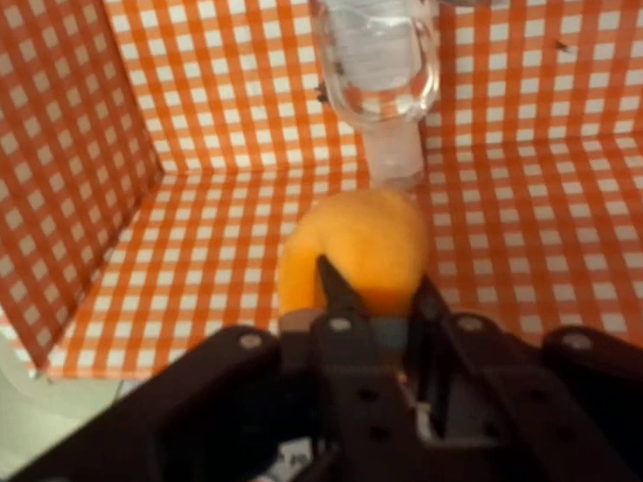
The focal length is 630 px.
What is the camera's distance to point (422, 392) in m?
0.14

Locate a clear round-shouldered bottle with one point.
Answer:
(373, 53)

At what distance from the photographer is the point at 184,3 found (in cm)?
22.1

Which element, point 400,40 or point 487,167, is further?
point 487,167

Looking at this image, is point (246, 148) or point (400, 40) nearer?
point (400, 40)

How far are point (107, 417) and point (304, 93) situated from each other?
16.8 cm

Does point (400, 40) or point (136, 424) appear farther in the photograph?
point (400, 40)

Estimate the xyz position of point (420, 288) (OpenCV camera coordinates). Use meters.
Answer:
(0.022, 0.011, 0.151)

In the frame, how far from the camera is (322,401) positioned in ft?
0.34

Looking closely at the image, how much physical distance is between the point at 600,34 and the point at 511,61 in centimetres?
2.8

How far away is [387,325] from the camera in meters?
0.15

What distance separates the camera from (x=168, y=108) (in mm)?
250

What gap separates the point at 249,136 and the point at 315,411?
15.3 centimetres

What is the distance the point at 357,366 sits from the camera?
10.9 cm

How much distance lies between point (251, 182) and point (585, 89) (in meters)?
0.13

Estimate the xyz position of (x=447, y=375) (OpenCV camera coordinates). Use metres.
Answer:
(0.024, 0.026, 0.126)

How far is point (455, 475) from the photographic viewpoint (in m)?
0.09

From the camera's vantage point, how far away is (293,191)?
253mm
